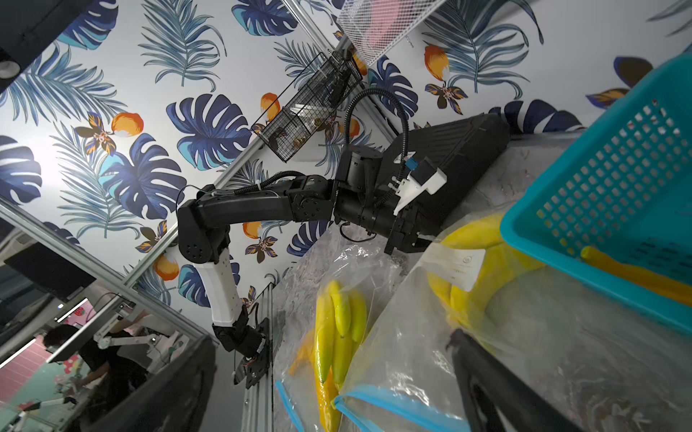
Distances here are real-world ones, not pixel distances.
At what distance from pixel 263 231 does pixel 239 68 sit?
526 millimetres

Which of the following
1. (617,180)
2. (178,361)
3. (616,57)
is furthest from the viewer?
(616,57)

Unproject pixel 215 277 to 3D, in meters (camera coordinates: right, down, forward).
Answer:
(-0.263, 0.134, 0.531)

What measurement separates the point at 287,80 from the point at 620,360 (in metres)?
0.927

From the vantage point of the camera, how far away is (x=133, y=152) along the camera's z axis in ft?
2.490

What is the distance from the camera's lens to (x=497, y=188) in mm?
453

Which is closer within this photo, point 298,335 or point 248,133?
point 298,335

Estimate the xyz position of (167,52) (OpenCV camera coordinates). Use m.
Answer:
(-0.515, -0.453, 0.740)

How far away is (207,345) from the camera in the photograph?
0.091 m

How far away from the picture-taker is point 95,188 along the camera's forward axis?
0.750 meters

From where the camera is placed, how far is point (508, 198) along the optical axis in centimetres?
41.9

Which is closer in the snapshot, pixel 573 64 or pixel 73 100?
pixel 573 64

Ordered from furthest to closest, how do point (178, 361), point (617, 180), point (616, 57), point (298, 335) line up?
1. point (298, 335)
2. point (616, 57)
3. point (617, 180)
4. point (178, 361)

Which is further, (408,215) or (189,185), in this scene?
(189,185)

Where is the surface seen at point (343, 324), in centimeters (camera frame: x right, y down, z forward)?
(1.3, 17.2, 39.4)

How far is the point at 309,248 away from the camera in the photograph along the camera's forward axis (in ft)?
3.241

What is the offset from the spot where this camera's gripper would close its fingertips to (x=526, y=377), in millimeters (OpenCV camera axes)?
(198, 110, 156)

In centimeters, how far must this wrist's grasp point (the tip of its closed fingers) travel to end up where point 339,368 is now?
33.0

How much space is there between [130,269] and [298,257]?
0.565 meters

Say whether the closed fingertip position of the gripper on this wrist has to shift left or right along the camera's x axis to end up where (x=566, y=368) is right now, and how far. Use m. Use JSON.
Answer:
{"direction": "right", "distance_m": 0.224}

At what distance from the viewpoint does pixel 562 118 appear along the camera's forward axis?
45.0 cm

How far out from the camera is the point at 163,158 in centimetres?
78.3

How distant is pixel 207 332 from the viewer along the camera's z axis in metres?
0.925

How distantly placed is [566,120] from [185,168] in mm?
990

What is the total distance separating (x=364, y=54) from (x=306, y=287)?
1.927ft

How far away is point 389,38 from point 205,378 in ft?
1.558

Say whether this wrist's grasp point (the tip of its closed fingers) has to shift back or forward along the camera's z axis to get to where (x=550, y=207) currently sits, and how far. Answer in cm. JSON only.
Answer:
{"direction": "forward", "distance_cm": 16.5}
